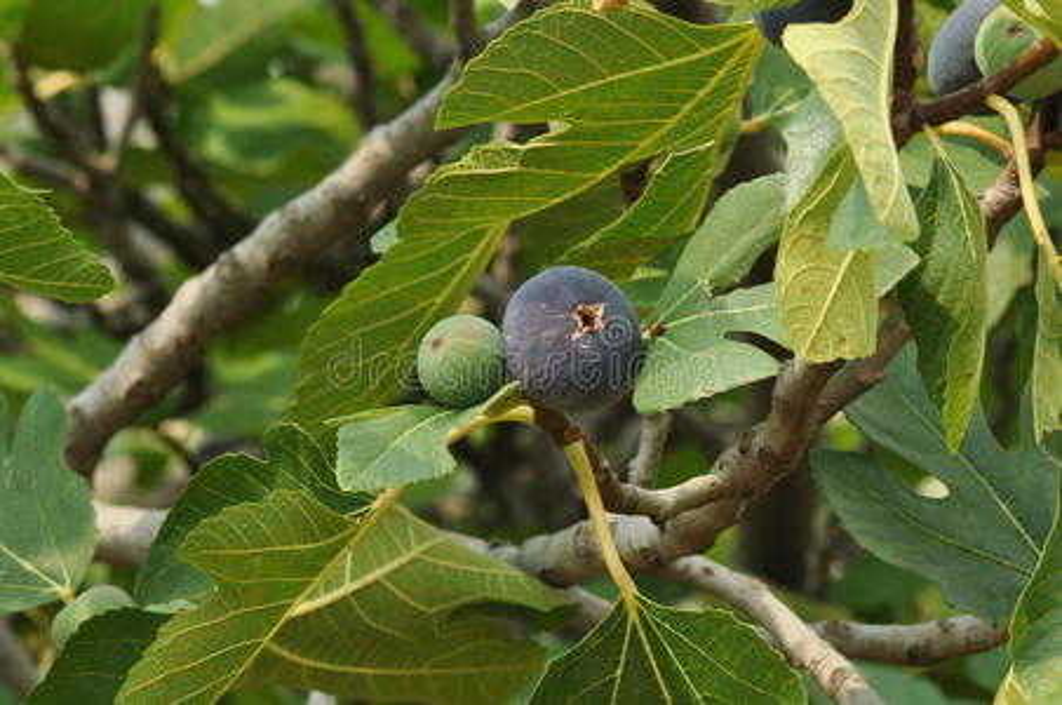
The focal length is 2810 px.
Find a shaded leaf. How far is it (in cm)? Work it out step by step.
Position in the image: (950, 297)
Edge pixels: (938, 144), (952, 450)
Span in pixels = √((952 - 938)² + (450 - 144)²) = 306 px
Actual span ≈ 9.3 cm
Distance from the camera = focal length × actual span / span in pixels = 2810 × 9.3 / 306 = 85.4 cm
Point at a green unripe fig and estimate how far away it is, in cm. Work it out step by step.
Position in the image: (461, 360)
Edge pixels: (445, 405), (475, 316)
Span in pixels = √((475 - 445)² + (405 - 316)²) = 94 px
Actual span ≈ 2.9 cm
Distance from the camera = focal length × actual span / span in pixels = 2810 × 2.9 / 94 = 86.7 cm
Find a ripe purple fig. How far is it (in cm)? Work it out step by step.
Position in the image: (572, 339)
Edge pixels: (536, 276), (609, 403)
Span in pixels = √((609 - 536)² + (403 - 276)²) = 146 px
Actual span ≈ 4.5 cm
Distance from the camera = focal length × actual span / span in pixels = 2810 × 4.5 / 146 = 86.6 cm
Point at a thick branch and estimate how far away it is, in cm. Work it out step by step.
Position in the image: (912, 640)
Edge pixels: (823, 638), (1006, 638)
Span in pixels = 1006 - 823 = 183 px
Actual span ≈ 7.0 cm
Distance from the camera = focal length × actual span / span in pixels = 2810 × 7.0 / 183 = 107.5 cm
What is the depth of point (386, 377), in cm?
100.4
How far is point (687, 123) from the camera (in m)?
0.91
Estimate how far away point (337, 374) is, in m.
1.00
